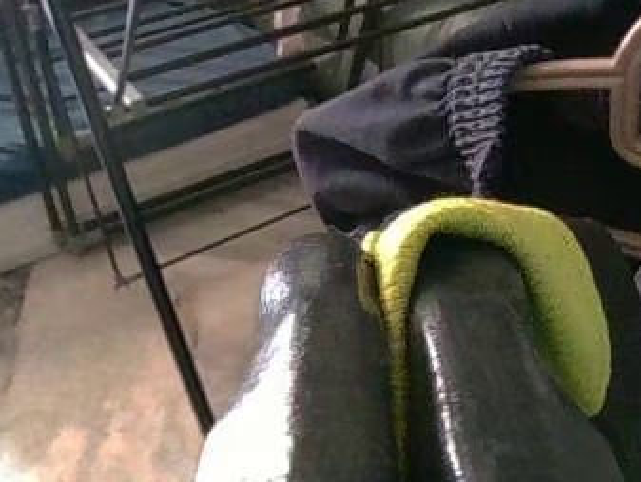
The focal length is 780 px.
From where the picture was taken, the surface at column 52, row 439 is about 1.04 metres away.
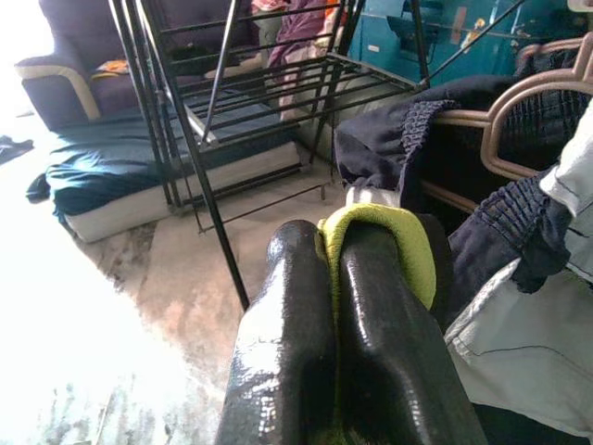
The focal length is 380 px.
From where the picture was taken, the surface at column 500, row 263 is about 0.19 metres away.
